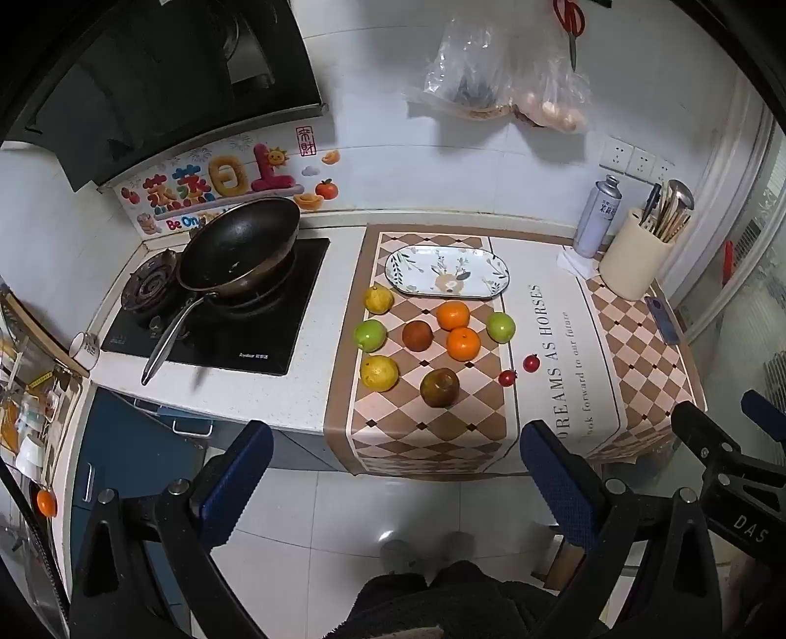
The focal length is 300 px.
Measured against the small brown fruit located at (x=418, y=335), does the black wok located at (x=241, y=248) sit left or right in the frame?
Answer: Left
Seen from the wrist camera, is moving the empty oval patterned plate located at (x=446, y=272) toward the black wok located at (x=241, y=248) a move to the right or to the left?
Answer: Left
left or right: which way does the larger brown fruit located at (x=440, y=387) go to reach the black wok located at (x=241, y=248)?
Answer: Left
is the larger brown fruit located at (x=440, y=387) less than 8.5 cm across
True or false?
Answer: True
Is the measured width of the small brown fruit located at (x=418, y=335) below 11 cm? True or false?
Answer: True
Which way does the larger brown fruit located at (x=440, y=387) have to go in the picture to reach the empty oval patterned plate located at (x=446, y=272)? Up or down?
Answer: Up
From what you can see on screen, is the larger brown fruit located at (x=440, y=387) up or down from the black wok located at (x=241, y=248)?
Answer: Down
